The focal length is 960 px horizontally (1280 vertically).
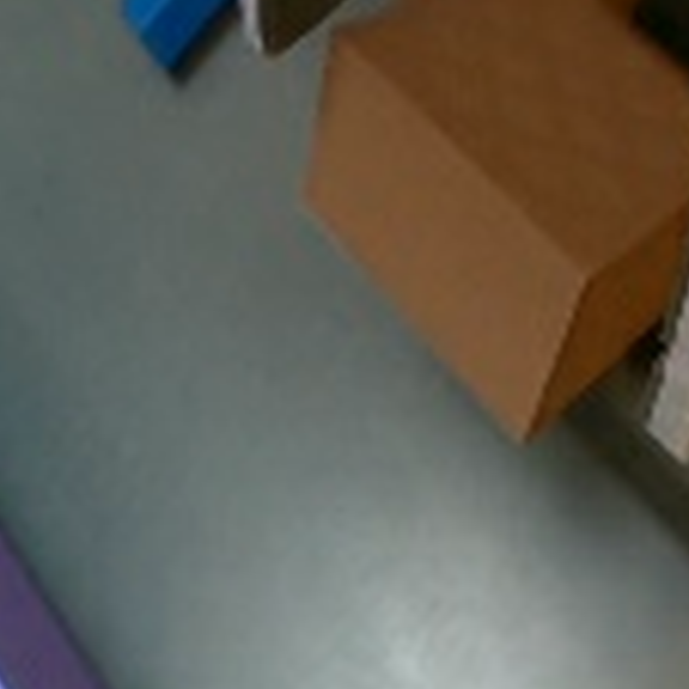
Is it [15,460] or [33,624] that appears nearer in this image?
[33,624]

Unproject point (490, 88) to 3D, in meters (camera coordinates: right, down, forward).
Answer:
(0.027, -0.036, 0.177)

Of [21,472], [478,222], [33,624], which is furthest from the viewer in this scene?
[21,472]

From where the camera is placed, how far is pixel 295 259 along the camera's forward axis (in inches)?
10.80

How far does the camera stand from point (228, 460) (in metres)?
0.264

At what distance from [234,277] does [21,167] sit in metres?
0.081

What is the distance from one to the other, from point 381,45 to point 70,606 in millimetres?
154

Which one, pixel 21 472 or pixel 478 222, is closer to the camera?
pixel 478 222

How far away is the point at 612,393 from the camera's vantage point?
192 mm

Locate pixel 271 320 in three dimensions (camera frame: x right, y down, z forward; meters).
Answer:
(-0.020, -0.005, 0.271)

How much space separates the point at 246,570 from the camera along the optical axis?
10.02 inches

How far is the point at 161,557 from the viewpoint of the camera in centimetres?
26.2

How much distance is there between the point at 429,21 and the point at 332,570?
0.112 metres

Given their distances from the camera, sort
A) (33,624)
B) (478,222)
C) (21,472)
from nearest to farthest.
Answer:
(478,222) → (33,624) → (21,472)

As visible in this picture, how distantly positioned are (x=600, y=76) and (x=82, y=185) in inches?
6.74

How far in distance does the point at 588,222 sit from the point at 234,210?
144 mm

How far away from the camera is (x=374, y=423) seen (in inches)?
10.05

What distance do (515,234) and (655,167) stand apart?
3.6cm

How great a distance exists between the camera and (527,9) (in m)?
0.201

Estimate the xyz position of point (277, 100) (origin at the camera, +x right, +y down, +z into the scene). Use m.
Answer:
(-0.020, -0.055, 0.289)

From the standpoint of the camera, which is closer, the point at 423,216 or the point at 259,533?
the point at 423,216

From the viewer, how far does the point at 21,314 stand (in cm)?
29.4

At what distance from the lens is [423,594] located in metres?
0.240
